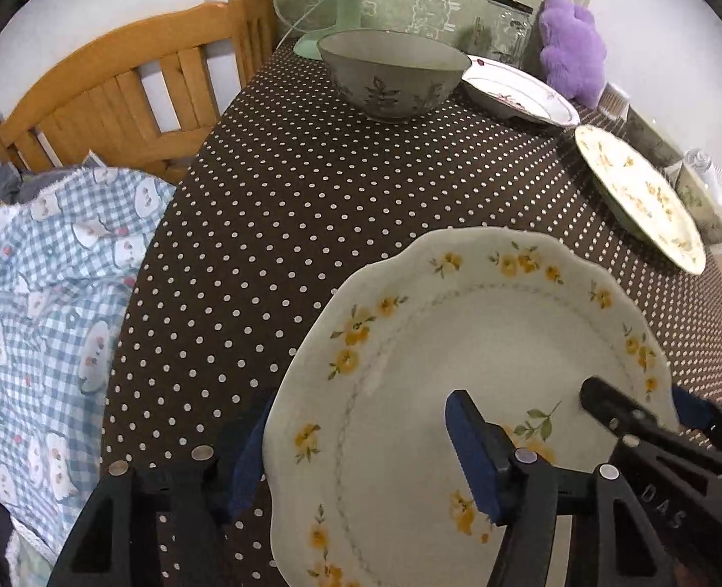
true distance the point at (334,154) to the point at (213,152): 0.102 meters
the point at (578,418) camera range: 0.117 meters
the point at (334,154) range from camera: 0.212 meters
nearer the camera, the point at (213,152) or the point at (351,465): the point at (351,465)
